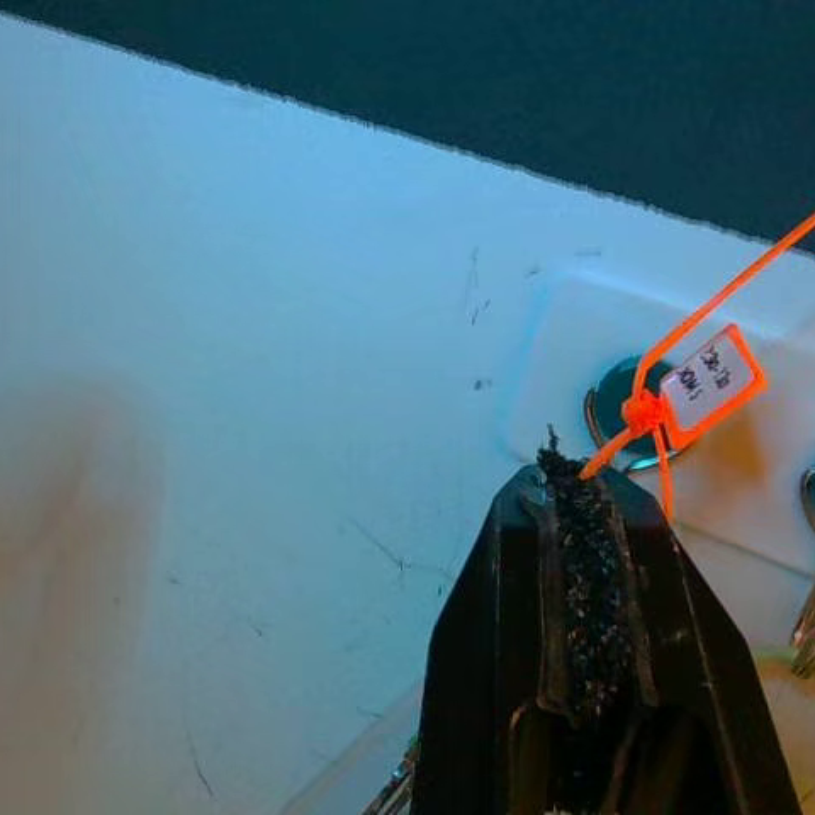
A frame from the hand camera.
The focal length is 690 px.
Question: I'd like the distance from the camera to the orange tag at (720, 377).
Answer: 10.8 cm

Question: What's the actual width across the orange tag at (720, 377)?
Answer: 1.5 cm

